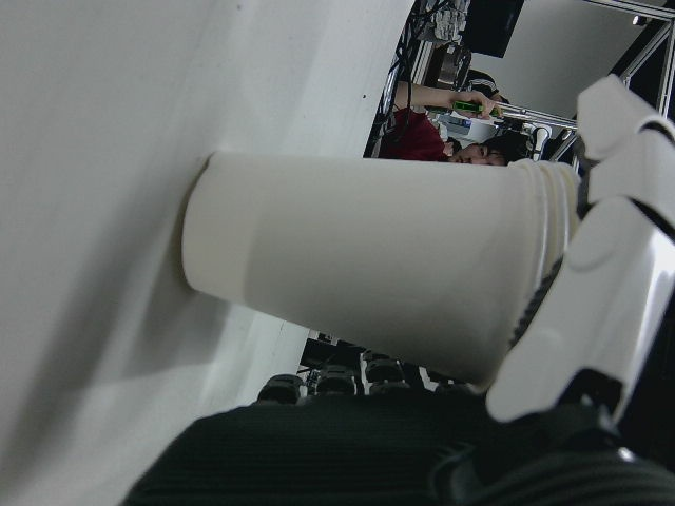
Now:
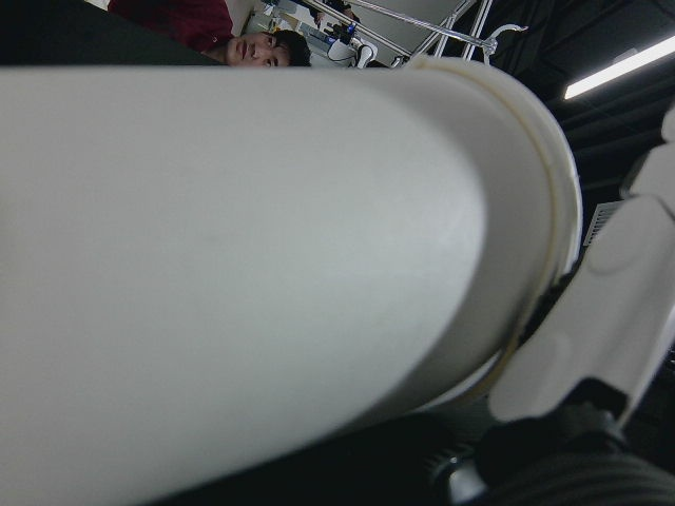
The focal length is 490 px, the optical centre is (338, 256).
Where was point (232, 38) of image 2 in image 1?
[448, 157]
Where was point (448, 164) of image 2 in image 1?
out of view
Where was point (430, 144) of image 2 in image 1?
out of view
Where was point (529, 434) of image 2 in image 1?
on the gripper
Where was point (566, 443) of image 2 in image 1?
on the gripper
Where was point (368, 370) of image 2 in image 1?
out of view
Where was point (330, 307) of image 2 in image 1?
out of view
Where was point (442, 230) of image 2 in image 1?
out of view
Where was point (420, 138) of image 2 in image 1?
out of view
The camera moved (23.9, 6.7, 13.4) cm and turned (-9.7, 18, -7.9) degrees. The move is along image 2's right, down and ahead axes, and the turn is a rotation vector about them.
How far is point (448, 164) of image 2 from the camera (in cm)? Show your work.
In image 1: out of view, so can't triangulate
Depth ≈ 11.0 cm
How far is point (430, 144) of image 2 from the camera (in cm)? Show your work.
In image 1: out of view, so can't triangulate
Depth ≈ 11.0 cm
